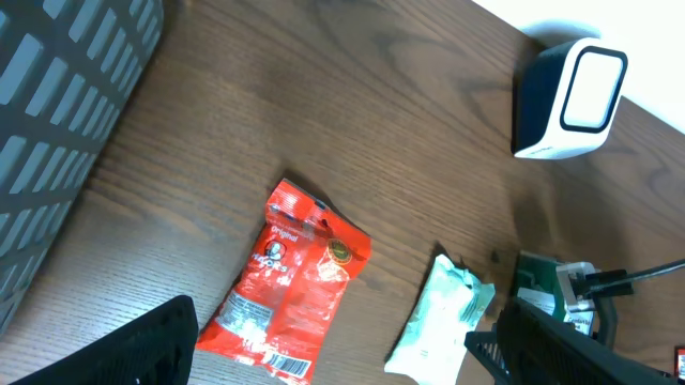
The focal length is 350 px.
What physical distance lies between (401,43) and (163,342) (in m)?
0.373

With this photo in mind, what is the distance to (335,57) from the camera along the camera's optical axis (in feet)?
1.163

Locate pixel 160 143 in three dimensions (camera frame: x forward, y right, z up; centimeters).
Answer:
(30.4, -16.2, 4.4)

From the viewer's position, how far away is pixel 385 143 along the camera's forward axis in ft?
1.215

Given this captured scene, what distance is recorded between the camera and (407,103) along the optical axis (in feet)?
1.244

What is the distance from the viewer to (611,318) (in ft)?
0.976

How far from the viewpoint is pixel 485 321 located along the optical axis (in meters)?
0.408

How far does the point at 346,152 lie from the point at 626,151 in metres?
0.416

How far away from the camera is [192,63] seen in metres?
0.313

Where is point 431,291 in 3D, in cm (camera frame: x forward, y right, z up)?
(37.9, 9.5, -10.7)

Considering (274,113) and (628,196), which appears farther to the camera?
(628,196)

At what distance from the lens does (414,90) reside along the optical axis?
15.04 inches

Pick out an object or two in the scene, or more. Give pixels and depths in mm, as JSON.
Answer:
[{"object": "pack", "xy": [441, 325], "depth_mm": 382}]

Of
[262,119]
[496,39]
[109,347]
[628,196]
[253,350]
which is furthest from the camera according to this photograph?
[628,196]

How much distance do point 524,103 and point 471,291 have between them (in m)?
0.225

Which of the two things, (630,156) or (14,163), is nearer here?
(14,163)

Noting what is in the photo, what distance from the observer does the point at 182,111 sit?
0.310 metres

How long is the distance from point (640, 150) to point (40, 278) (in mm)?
715
